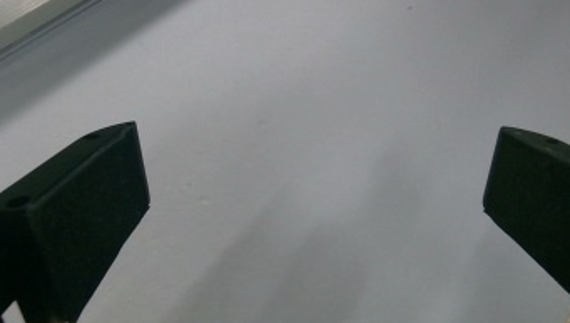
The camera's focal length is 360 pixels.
Operator: Seen from the camera, which is farther off, the spot at pixel [303, 228] or the spot at pixel [179, 116]?
Robot: spot at pixel [179, 116]
Operator: Give an estimate of the distance between the spot at pixel [303, 4] and the spot at pixel [166, 66]. I need it in centimeters.
Robot: 8.3
Operator: What's the depth to the spot at pixel [408, 139]? I need it in centimeters.
Robot: 15.4
Operator: Under 30 centimeters from the camera, the spot at pixel [166, 66]? (yes/no)
Robot: Yes
Operator: which one is more distant the spot at pixel [303, 4] or the spot at pixel [5, 186]
Robot: spot at pixel [303, 4]
Operator: What's the z-distance of the spot at pixel [238, 25] from the camera? I need it in centimeters.
Robot: 19.6
